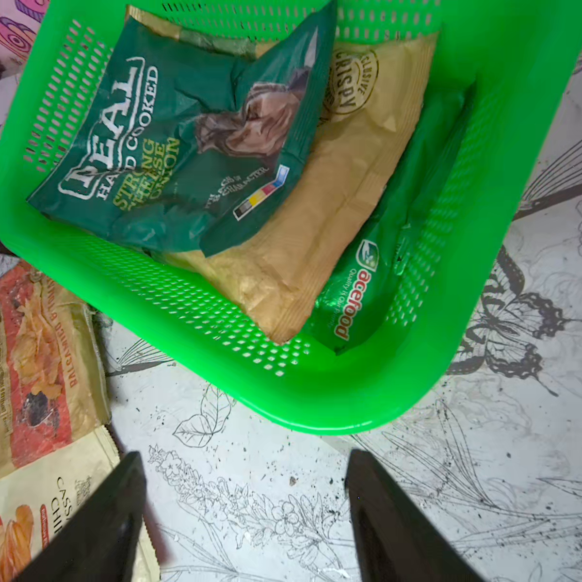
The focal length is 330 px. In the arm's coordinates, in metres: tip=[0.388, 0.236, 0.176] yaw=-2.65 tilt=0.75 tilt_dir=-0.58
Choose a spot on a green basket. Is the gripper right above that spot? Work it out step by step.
Green basket: pixel (319, 413)
Spot straight below the gripper: (306, 425)
Gap right in the image ~ 0.006 m
Gap up in the image ~ 0.006 m
Image right, in the arm's axes = (cos(yaw), sin(yaw)) = (cos(-2.65), sin(-2.65)) = (-0.882, -0.472)
Image up, in the arm's axes = (-sin(yaw), cos(yaw)) = (0.472, -0.882)
Move = gap right * image right + gap up * image up = 0.006 * (-0.882, -0.472) + 0.006 * (0.472, -0.882) = (-0.002, -0.008) m
New position = tip + move = (0.388, 0.236) + (-0.002, -0.008) = (0.386, 0.228) m
Length of the move = sqrt((-0.002)**2 + (-0.008)**2) = 0.008 m
Lined up (within 0.02 m)? 0.008 < 0.02, so yes
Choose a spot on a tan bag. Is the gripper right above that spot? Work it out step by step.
Tan bag: pixel (319, 227)
Spot straight below the gripper: (306, 425)
Gap right in the image ~ 0.001 m
Gap up in the image ~ 0.104 m
Image right, in the arm's axes = (cos(yaw), sin(yaw)) = (cos(-2.65), sin(-2.65)) = (-0.882, -0.472)
Image up, in the arm's axes = (-sin(yaw), cos(yaw)) = (0.472, -0.882)
Move = gap right * image right + gap up * image up = 0.001 * (-0.882, -0.472) + 0.104 * (0.472, -0.882) = (0.048, -0.092) m
New position = tip + move = (0.388, 0.236) + (0.048, -0.092) = (0.436, 0.144) m
Length of the move = sqrt(0.048**2 + (-0.092)**2) = 0.104 m
Lined up (within 0.02 m)? 0.104 >= 0.02, so no
